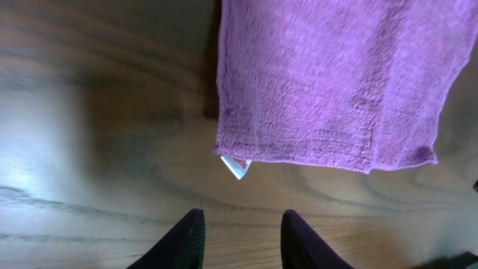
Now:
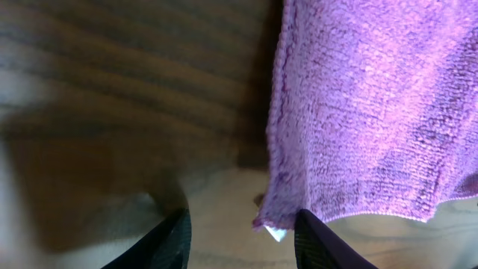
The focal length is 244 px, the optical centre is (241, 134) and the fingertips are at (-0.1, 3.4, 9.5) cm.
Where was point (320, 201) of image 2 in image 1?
[270, 147]
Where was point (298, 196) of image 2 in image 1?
[243, 129]
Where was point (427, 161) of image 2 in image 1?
[362, 123]
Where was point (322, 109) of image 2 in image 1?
[263, 77]
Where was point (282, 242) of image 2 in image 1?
[243, 180]
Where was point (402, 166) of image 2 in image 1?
[343, 128]
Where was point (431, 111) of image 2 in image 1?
[360, 84]
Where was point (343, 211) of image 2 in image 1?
[293, 159]
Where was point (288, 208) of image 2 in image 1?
[236, 136]
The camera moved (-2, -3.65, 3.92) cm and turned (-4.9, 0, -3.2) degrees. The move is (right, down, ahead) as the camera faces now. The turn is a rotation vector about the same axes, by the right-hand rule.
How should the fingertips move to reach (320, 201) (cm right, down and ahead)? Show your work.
Match in image 1: (270, 147)
Lens distortion: small
With the camera's turn undone = (270, 147) rotated by (4.9, 0, 3.2) degrees = (270, 128)
Parallax in y = 128 − 201 = -73 px
Pixels from centre = 128 − 134 = -6 px
Depth = (focal length × move down − pixels from centre × move ahead) ÷ parallax = (244 × (-3.65) − (-6) × 3.92) ÷ (-73) = (-890.6 − (-23.52)) ÷ (-73) = -867.08 ÷ (-73) = 11.9 cm
Right of the camera = (x − centre x) × depth ÷ focal length = (320 − 241) × 11.9 ÷ 244 = 3.9 cm
Down from the camera = (y − centre y) × depth ÷ focal length = (201 − 134) × 11.9 ÷ 244 = 3.3 cm
Offset = (right, down, depth) − fingertips = (3.9, 3.3, 11.9) − (-0.1, 3.4, 9.5) = (4.0, -0.1, 2.4) cm
Would closing now pinch that exact spot? no
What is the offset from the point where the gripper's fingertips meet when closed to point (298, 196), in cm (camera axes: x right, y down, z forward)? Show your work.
Match in image 1: (243, 129)
Lens distortion: small
With the camera's turn undone = (243, 129) rotated by (4.9, 0, 3.2) degrees = (244, 108)
Parallax in y = 108 − 196 = -88 px
Pixels from centre = 108 − 134 = -26 px
Depth = (focal length × move down − pixels from centre × move ahead) ÷ parallax = (244 × (-3.65) − (-26) × 3.92) ÷ (-88) = (-890.6 − (-101.92)) ÷ (-88) = -788.68 ÷ (-88) = 9.0 cm
Right of the camera = (x − centre x) × depth ÷ focal length = (298 − 241) × 9.0 ÷ 244 = 2.1 cm
Down from the camera = (y − centre y) × depth ÷ focal length = (196 − 134) × 9.0 ÷ 244 = 2.3 cm
Offset = (right, down, depth) − fingertips = (2.1, 2.3, 9.0) − (-0.1, 3.4, 9.5) = (2.2, -1.1, -0.5) cm
Would closing now pinch that exact spot? maybe
